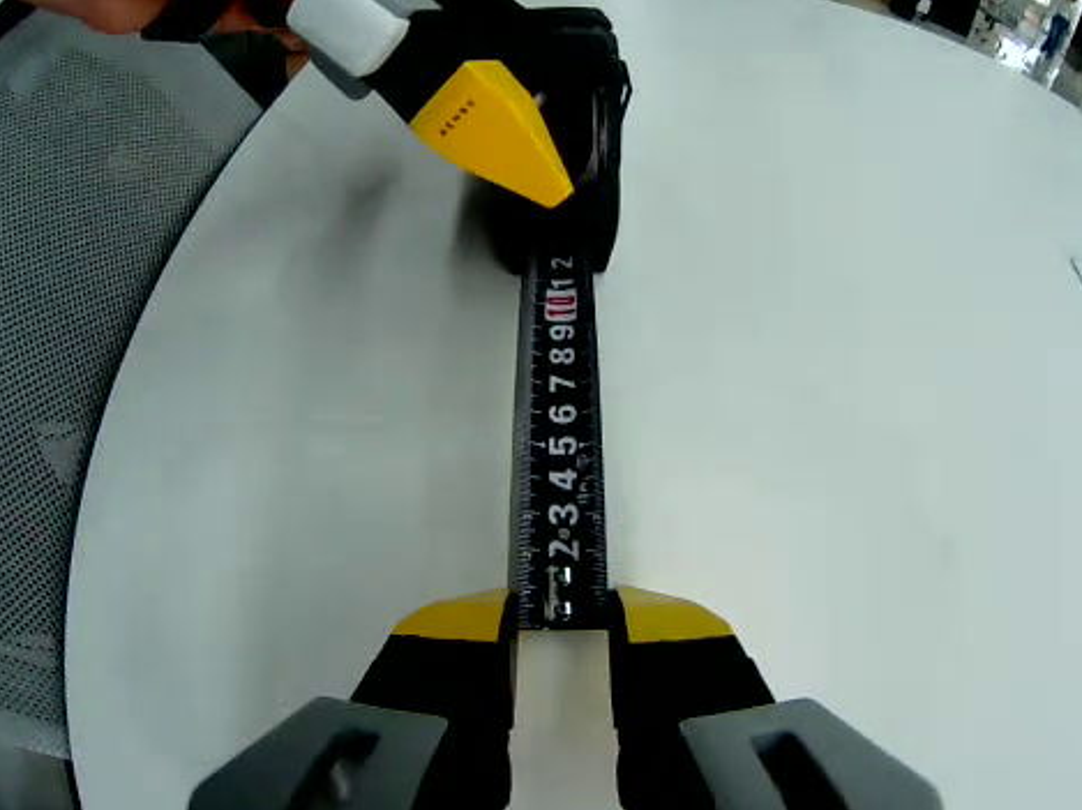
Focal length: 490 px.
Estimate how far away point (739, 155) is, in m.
0.22
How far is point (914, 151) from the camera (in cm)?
22.9
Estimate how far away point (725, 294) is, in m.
0.17
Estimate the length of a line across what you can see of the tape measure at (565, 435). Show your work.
Real span ~ 2.3 cm
Edge pixels: (516, 438), (601, 434)
Span in pixels = sqrt((601 - 516)**2 + (438 - 434)**2) = 85 px
